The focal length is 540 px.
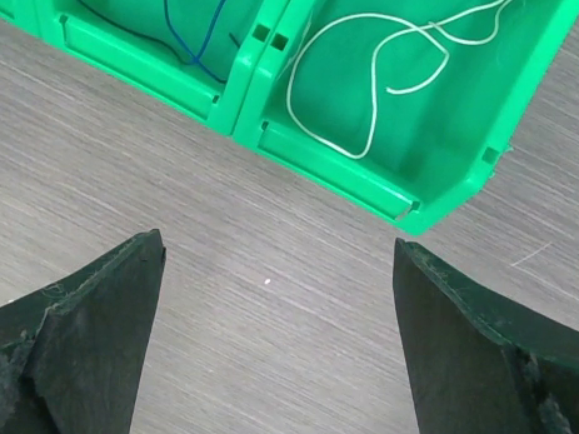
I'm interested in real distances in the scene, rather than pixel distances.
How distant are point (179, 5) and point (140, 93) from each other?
59 mm

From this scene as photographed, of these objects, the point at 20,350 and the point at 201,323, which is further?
the point at 201,323

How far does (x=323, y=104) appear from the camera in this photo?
1.073 ft

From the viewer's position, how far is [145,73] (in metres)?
0.291

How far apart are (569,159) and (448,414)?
27.9 cm

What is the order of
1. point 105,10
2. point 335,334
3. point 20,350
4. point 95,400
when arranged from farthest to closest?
1. point 335,334
2. point 105,10
3. point 95,400
4. point 20,350

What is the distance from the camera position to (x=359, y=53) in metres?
0.321

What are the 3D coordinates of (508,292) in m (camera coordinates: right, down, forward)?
(0.140, 0.048, 0.349)

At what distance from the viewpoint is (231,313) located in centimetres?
35.9

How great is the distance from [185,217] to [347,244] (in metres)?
0.105

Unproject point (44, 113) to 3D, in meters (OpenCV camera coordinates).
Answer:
(-0.157, -0.066, 0.339)

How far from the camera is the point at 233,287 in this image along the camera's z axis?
0.356 m

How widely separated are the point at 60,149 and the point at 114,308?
26.6 cm

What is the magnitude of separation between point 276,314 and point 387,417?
0.334 feet

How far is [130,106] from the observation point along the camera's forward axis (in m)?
0.337

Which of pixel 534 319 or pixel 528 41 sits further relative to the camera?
pixel 528 41

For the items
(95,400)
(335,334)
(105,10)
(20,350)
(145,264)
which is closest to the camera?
(20,350)

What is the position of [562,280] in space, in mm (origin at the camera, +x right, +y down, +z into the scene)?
(173, 40, 346)

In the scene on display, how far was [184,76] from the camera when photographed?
0.925ft

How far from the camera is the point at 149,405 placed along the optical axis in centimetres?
37.5

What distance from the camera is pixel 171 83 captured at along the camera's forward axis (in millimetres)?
287

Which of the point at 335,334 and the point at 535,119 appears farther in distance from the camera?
the point at 335,334

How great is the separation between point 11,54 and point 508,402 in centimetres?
35.3
